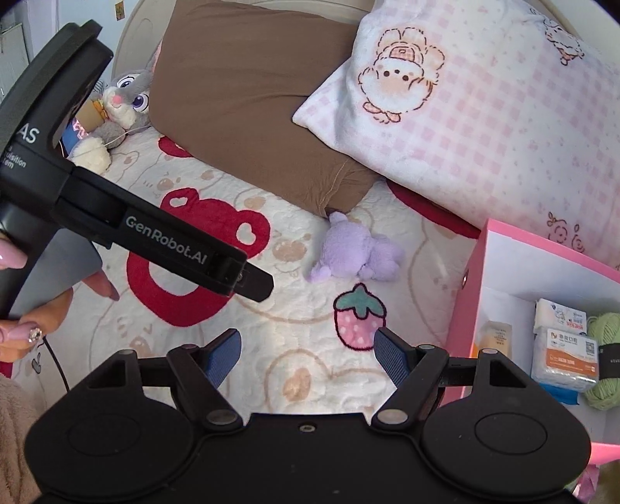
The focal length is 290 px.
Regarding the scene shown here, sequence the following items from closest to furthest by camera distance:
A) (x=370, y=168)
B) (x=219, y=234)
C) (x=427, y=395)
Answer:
(x=427, y=395)
(x=370, y=168)
(x=219, y=234)

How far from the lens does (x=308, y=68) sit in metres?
0.370

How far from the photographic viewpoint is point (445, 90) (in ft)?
0.896

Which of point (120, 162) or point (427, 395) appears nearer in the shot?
point (427, 395)

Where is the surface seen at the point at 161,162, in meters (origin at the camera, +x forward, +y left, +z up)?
(0.553, 0.321, 0.236)

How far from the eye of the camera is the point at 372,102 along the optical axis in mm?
307

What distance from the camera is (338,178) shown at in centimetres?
37.7

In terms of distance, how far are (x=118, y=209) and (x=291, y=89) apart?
39.2cm

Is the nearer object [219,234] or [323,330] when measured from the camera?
[323,330]

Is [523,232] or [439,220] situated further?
[439,220]

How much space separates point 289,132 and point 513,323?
0.401 metres

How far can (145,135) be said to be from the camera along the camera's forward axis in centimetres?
64.0

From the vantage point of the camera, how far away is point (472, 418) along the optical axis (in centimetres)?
4.9

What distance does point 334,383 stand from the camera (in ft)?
0.894

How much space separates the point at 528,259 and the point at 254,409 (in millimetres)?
335

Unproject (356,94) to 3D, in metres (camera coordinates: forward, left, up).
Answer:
(0.314, -0.063, 0.219)

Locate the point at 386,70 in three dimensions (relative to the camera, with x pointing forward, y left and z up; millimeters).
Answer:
(284, -99, 243)

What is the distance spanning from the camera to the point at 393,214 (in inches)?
15.51

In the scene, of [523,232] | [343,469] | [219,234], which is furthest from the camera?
[219,234]

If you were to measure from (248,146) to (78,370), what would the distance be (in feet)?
1.383

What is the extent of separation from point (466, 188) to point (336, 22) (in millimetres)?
376

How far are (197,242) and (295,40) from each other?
1.493 ft

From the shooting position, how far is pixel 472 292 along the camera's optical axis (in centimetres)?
23.8
